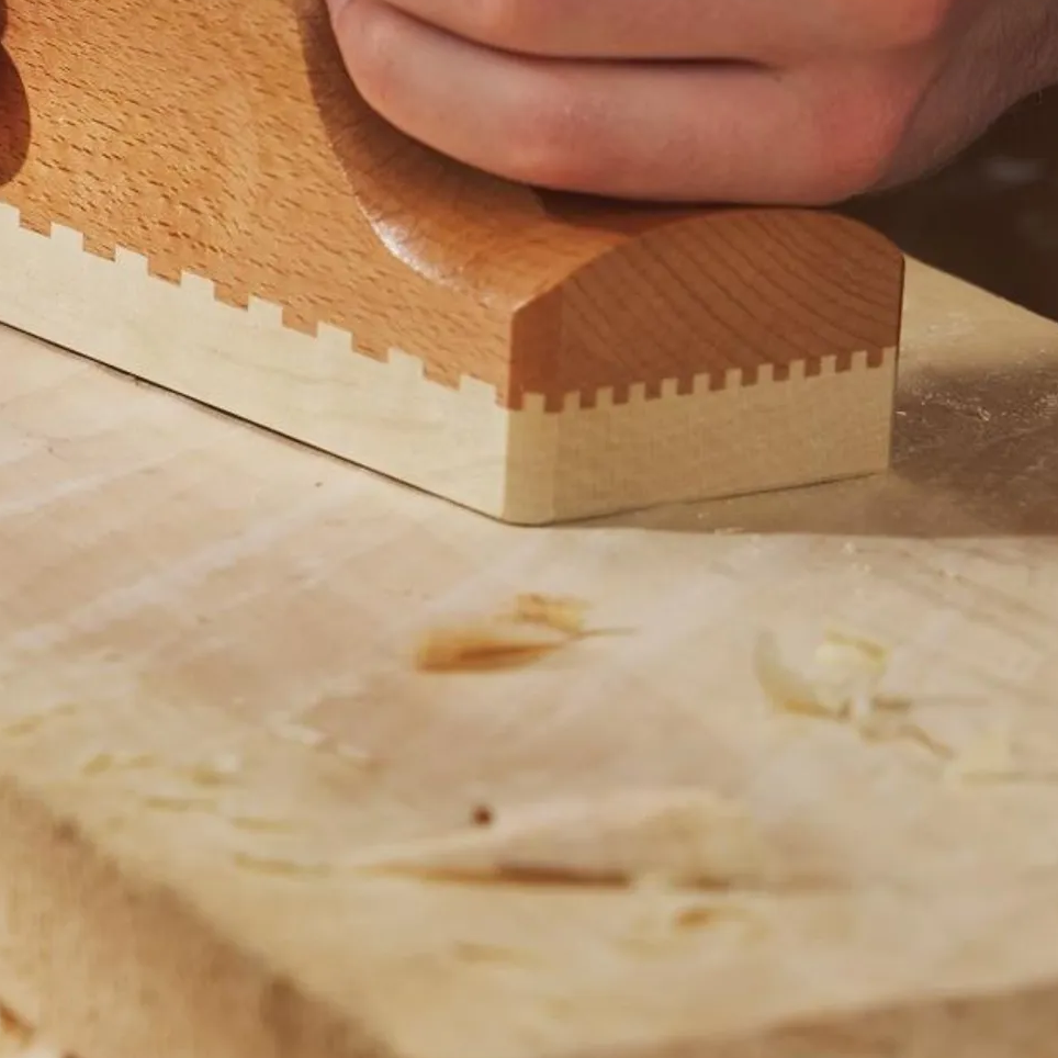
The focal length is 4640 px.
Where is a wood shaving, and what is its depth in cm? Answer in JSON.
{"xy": [591, 843], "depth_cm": 55.4}
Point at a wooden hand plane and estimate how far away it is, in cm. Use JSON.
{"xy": [220, 13], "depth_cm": 67.8}
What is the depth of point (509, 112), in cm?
64.6
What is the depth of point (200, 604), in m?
0.618
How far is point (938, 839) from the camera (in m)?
0.558
